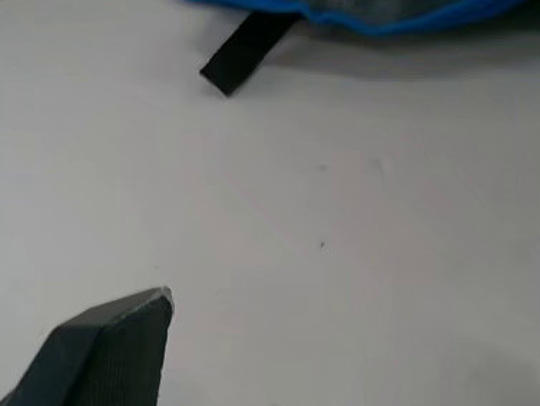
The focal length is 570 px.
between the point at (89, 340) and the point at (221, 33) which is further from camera The point at (221, 33)
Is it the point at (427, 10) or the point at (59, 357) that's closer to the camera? The point at (59, 357)
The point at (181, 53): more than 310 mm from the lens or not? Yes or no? No
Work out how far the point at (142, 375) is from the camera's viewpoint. 84 mm
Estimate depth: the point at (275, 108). 195 mm
